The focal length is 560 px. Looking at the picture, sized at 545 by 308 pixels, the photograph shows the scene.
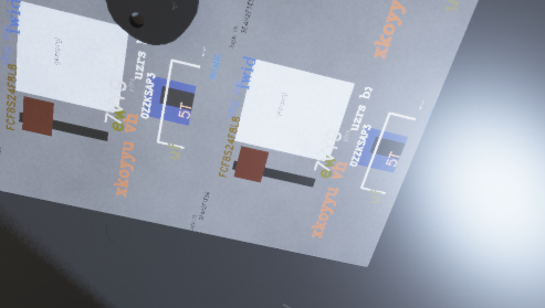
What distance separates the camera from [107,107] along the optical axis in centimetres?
16.0

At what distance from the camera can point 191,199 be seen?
0.571ft

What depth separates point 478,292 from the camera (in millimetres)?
225

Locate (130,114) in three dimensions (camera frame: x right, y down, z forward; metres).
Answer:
(-0.041, -0.011, 0.160)

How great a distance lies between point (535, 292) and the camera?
8.81 inches

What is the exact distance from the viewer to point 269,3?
0.144 metres

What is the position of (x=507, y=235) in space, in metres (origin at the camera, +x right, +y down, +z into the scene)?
(0.090, 0.031, 0.211)

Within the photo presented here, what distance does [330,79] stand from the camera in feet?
0.502

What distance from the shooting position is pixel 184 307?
233 mm

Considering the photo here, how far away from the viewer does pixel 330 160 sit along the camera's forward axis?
166 millimetres

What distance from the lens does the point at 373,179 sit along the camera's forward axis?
16.8cm

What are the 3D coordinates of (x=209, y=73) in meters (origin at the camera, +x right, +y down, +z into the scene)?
(-0.017, -0.022, 0.154)
